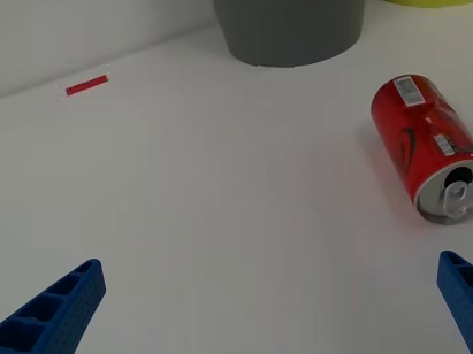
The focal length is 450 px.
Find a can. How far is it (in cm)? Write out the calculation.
Position in the image: (430, 147)
Edges: (398, 173), (464, 126)
Span in pixels = √((464 − 398)² + (173 − 126)²) = 81 px
Real span ≈ 5.0 cm
Distance from the camera = focal length × real span / span in pixels = 450 × 5.0 / 81 = 27.8 cm
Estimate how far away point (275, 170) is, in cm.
34.6
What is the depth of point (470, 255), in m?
0.262
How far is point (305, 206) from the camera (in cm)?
31.1
